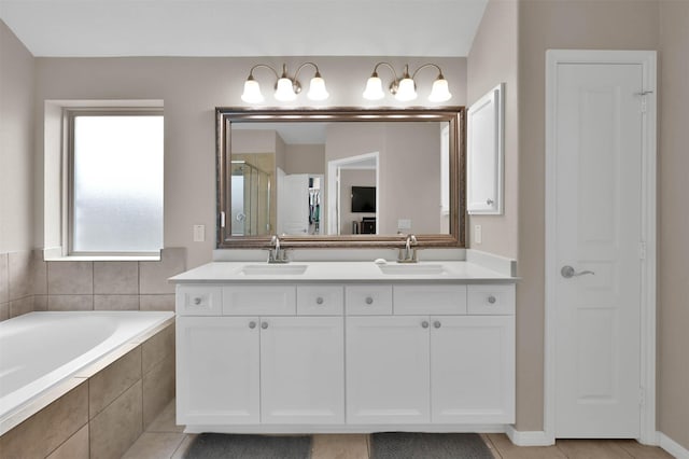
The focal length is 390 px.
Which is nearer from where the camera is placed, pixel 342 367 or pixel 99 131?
pixel 342 367

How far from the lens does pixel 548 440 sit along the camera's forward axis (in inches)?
75.6

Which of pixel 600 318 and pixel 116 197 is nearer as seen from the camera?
pixel 600 318

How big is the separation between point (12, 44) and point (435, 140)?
2.73 metres

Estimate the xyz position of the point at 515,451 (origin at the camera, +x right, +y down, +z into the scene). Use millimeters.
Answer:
(827, 1077, 1879)

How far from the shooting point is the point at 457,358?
193 cm

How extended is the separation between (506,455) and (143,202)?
270 cm

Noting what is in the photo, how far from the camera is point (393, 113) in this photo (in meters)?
2.55

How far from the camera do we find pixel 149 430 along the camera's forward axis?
6.79ft

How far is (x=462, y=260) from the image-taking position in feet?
8.49

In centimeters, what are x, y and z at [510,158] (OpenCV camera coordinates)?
(85, -36, 199)

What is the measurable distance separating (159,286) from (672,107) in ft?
10.0

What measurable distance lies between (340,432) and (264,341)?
634mm

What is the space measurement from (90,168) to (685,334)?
11.9ft

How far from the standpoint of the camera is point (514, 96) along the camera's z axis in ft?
6.37

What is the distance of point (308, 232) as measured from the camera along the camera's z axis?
259 cm

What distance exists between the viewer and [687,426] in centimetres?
180

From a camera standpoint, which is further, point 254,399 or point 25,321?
point 25,321

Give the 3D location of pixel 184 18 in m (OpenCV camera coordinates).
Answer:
(-0.96, -1.26, 2.33)

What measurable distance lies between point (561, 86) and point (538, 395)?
155 cm

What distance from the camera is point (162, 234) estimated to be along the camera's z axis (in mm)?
2762
